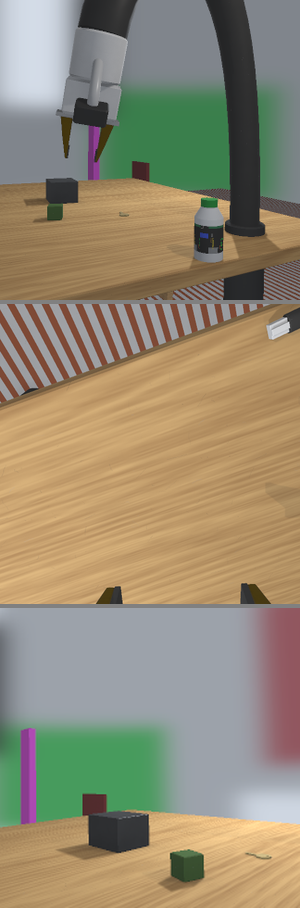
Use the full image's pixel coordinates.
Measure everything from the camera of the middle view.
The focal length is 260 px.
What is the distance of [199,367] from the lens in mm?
223

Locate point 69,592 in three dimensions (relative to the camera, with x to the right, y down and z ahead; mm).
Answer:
(-106, 183, 349)

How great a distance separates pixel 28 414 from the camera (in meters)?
0.232

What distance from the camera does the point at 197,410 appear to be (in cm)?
24.2

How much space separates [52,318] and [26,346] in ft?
0.442

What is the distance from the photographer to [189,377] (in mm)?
227

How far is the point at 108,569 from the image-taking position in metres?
0.335

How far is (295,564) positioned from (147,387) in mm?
342

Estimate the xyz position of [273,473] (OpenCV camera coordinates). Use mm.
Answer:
(141, 22, 284)

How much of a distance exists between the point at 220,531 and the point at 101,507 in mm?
153

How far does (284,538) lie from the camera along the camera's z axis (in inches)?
13.31

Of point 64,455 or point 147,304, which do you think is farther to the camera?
point 147,304

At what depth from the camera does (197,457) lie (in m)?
0.266

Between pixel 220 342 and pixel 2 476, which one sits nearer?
pixel 220 342

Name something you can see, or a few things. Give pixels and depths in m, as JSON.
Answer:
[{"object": "plug", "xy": [291, 321], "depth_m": 0.199}]

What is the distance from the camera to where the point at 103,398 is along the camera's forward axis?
0.755ft

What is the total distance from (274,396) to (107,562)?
274mm
